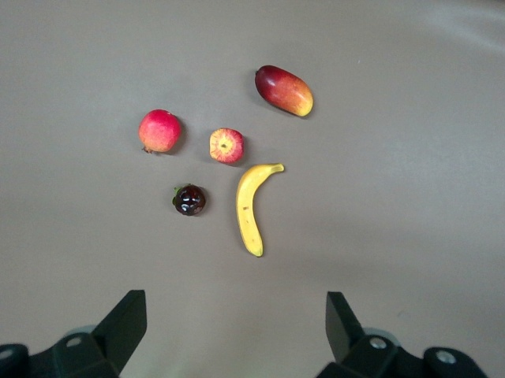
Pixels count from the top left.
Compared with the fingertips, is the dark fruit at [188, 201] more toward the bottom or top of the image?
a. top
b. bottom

a. top

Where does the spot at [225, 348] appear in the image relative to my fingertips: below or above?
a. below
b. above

a. below

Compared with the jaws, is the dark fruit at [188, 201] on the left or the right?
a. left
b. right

a. left

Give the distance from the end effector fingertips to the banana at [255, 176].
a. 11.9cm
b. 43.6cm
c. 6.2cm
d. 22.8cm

b. 43.6cm

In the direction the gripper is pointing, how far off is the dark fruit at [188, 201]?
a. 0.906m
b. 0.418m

b. 0.418m

